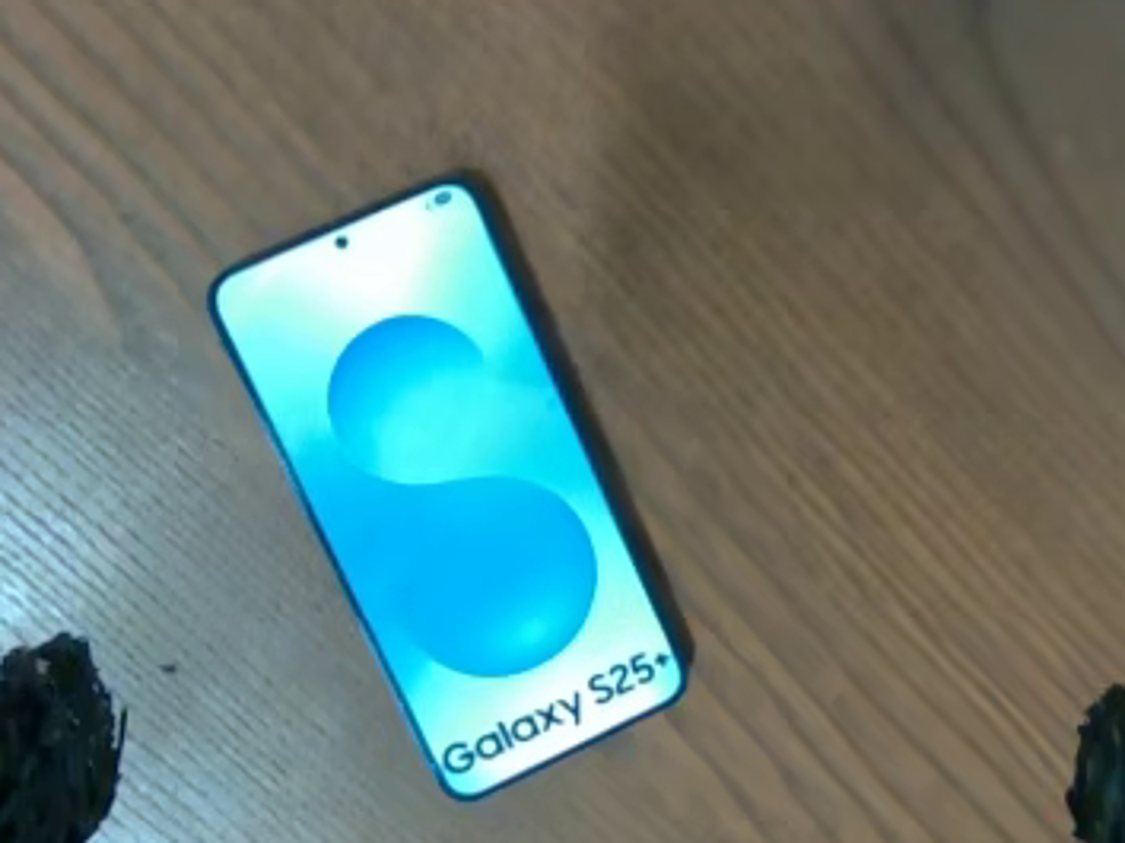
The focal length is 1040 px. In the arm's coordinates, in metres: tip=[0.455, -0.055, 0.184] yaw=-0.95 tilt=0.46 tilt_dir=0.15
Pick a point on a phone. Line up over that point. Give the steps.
Phone: at (382, 322)
Going straight down, the gripper lands at: (436, 466)
Offset right in the picture: about -0.015 m
Offset up in the picture: about 0.038 m
Picture right, in the arm's axes = (cos(yaw), sin(yaw)) = (cos(-0.95), sin(-0.95)) = (0.582, -0.813)
Picture up, in the arm's axes = (-sin(yaw), cos(yaw)) = (0.813, 0.582)
Move = offset right * picture right + offset up * picture up = -0.015 * (0.582, -0.813) + 0.038 * (0.813, 0.582) = (0.022, 0.034) m
Goal = tip + move = (0.455, -0.055) + (0.022, 0.034) = (0.477, -0.021) m
Length of the move = sqrt(0.022^2 + 0.034^2) = 0.040 m
Lined up already (within 0.02 m)? 0.040 >= 0.02, so no
